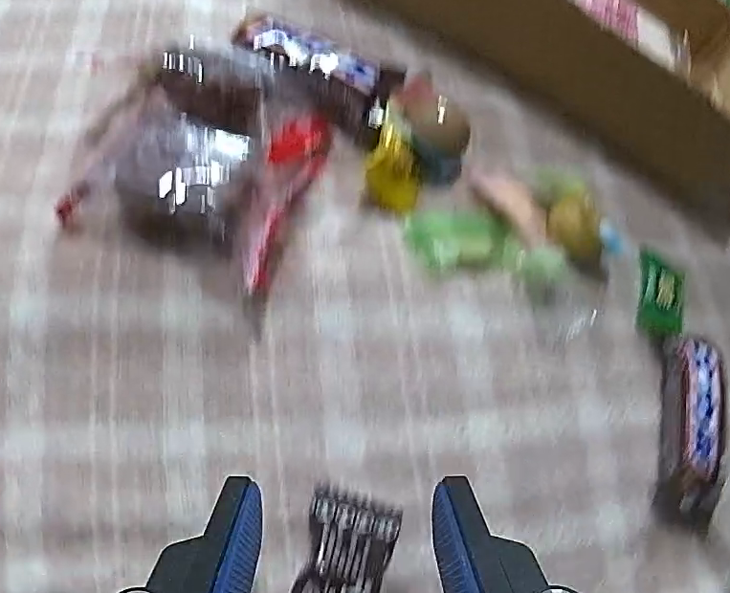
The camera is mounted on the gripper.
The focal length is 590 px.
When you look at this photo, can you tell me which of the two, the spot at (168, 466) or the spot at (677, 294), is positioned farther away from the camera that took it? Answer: The spot at (677, 294)
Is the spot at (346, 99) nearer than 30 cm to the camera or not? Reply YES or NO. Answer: YES
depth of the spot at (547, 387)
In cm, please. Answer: Approximately 20.5 cm
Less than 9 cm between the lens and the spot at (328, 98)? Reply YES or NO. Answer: NO
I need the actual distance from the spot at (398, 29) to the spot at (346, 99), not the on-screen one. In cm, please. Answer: Approximately 8.2 cm
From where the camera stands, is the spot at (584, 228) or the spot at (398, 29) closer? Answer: The spot at (584, 228)
